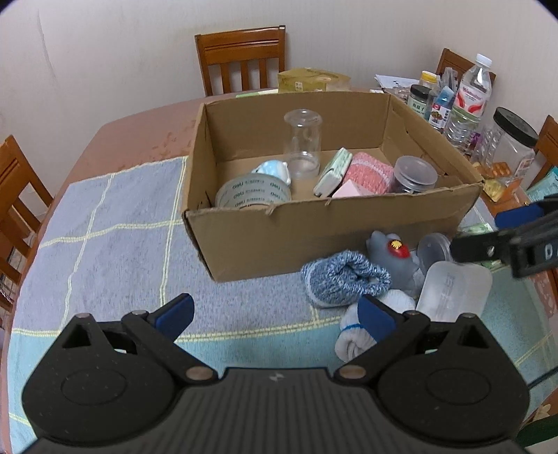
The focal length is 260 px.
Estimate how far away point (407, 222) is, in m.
0.214
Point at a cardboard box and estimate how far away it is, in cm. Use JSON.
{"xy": [239, 133], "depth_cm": 35.3}
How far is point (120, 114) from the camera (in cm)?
103.5
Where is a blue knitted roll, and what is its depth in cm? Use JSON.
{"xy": [334, 281], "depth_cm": 17.5}
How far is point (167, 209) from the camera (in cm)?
32.9
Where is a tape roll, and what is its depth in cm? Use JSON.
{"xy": [248, 189], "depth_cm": 30.2}
